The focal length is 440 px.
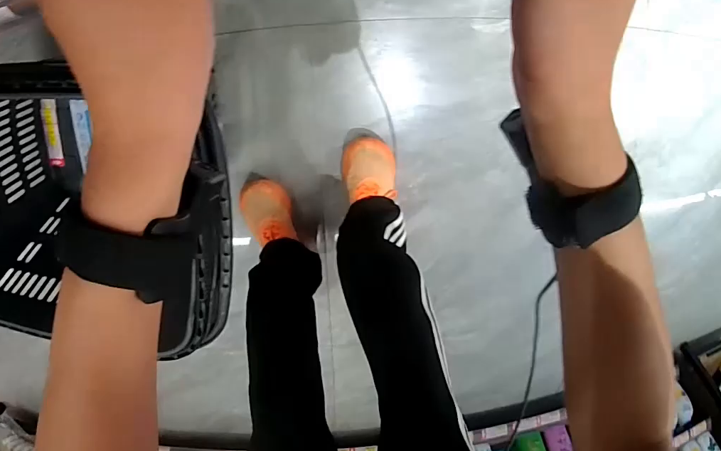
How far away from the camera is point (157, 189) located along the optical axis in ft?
0.475

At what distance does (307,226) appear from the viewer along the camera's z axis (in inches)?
39.02

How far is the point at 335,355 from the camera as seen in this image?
1206 millimetres

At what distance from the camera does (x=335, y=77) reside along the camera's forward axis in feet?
2.606

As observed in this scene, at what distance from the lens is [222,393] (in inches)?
50.06

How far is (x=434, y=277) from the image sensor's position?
1043mm

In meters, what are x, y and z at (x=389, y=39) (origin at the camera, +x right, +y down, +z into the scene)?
(0.063, -0.345, 0.770)

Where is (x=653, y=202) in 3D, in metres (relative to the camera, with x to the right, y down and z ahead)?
(0.816, -0.035, 1.009)

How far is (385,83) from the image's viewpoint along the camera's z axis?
815mm

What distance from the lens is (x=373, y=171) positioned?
83.5 cm

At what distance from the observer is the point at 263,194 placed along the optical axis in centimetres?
83.9
